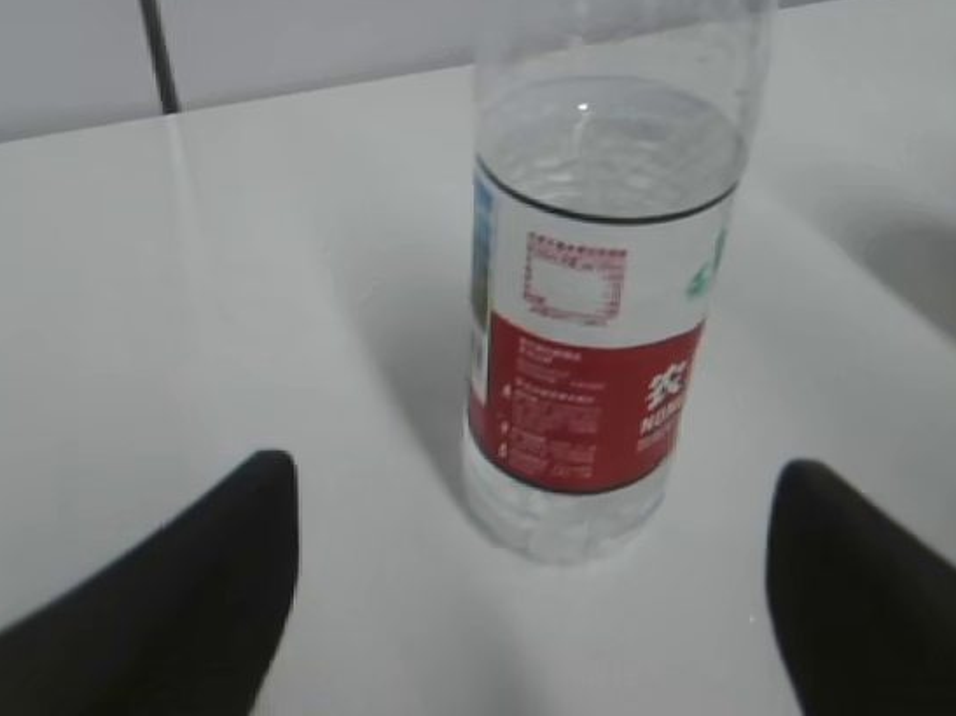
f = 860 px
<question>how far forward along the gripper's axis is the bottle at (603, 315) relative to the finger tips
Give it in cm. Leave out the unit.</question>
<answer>6.9</answer>
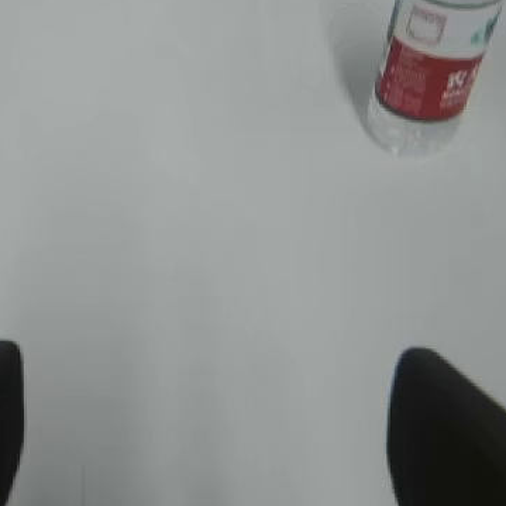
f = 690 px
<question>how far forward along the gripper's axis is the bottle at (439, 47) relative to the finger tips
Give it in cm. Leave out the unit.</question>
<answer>31.7</answer>
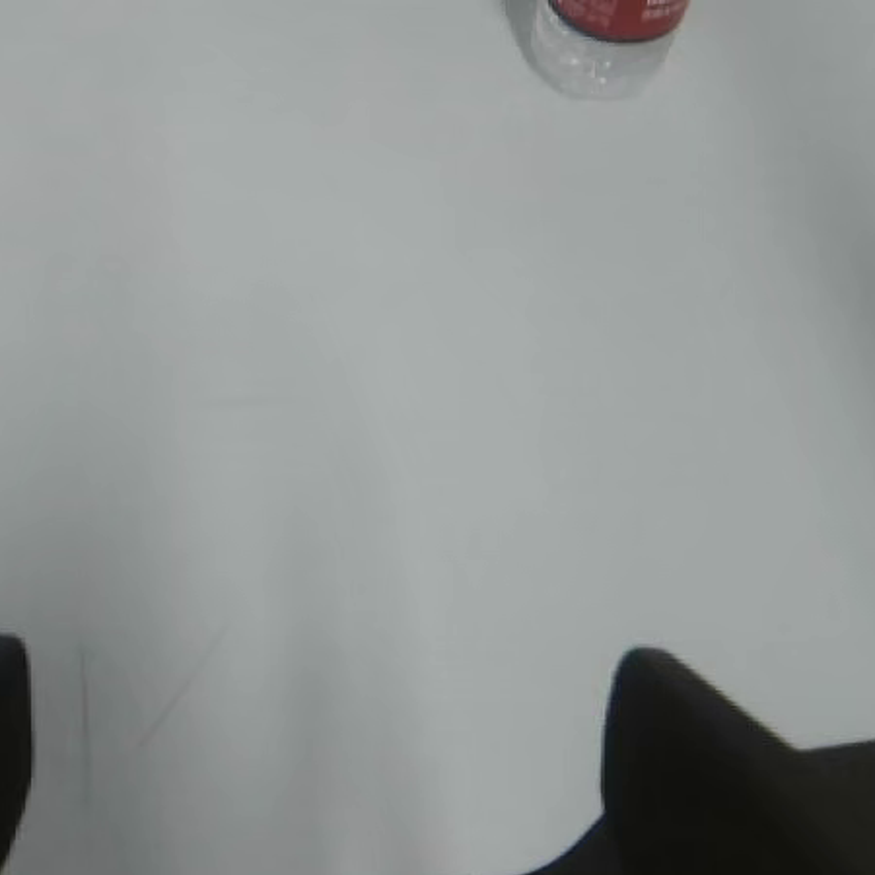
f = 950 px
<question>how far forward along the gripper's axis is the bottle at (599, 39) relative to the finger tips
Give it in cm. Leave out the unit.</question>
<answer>31.0</answer>
